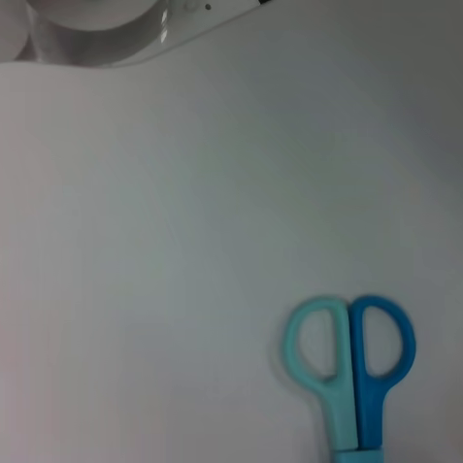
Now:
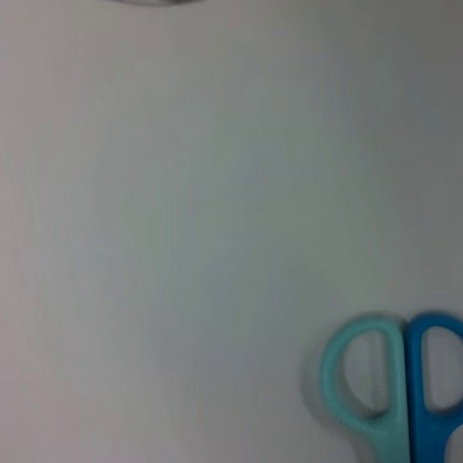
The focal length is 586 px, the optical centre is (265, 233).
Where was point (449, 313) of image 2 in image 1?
[382, 295]
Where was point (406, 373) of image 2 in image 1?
[350, 344]
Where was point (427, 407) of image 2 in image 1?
[367, 371]
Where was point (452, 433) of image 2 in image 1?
[388, 392]
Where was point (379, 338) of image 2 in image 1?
[328, 317]
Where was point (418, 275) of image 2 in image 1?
[357, 265]
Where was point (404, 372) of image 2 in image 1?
[349, 343]
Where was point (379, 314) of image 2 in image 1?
[327, 297]
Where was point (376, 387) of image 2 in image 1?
[327, 357]
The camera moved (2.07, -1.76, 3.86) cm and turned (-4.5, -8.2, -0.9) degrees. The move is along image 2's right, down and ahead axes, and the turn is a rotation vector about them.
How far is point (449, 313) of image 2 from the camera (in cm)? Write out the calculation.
In image 1: (382, 295)
Lens distortion: small
Corrected for the turn = (382, 295) rotated by (4.5, 8.2, 0.9) degrees = (471, 253)
Shift in y = 253 - 313 = -60 px
Pixels from centre = 253 - 233 = 20 px
Depth = (focal length × move down - pixels from centre × move ahead) / shift = (586 × (-1.76) - 20 × 3.86) / (-60) = (-1031.36 - 77.2) / (-60) = -1108.56 / (-60) = 18.5 cm
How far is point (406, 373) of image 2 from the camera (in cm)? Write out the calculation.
In image 1: (350, 344)
Lens distortion: small
Corrected for the turn = (350, 344) rotated by (4.5, 8.2, 0.9) degrees = (435, 302)
Shift in y = 302 - 373 = -71 px
Pixels from centre = 302 - 233 = 69 px
Depth = (focal length × move down - pixels from centre × move ahead) / shift = (586 × (-1.76) - 69 × 3.86) / (-71) = (-1031.36 - 266.34) / (-71) = -1297.7 / (-71) = 18.3 cm
